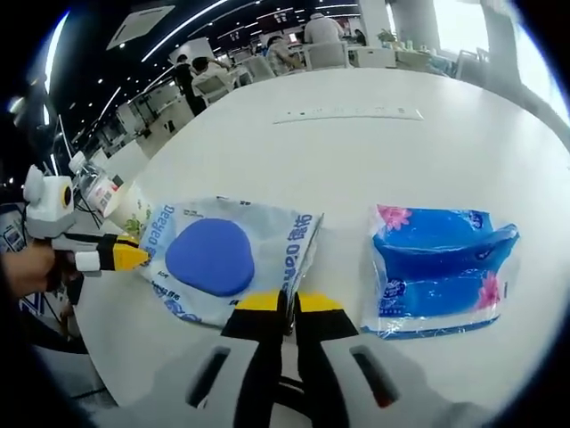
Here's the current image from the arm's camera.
Judging from the image, how far is the surface at (211,211) from the surface at (331,66)? (Unit: centimetres) Tell me briefly. Estimated: 206.5 centimeters.
Answer this for the image: the surface at (331,66) closer to the camera than the surface at (416,203)? Answer yes or no. No.
Estimate how far from the lens the surface at (426,251) is. (Unit: centimetres) Tell me briefly. 9.0 centimeters or so.
Find the depth of the surface at (211,211). (Unit: centimetres) Answer in a sentence. The surface at (211,211) sits about 19.6 centimeters away.
From the surface at (148,325), how far is the surface at (416,203)? (Unit: centimetres) Tell me briefly. About 31.0 centimeters.
farther from camera: the surface at (224,219) than the surface at (266,287)? Answer yes or no. Yes.
Is the surface at (148,325) nearer than 5.4 centimeters to the camera or not? Answer yes or no. No.
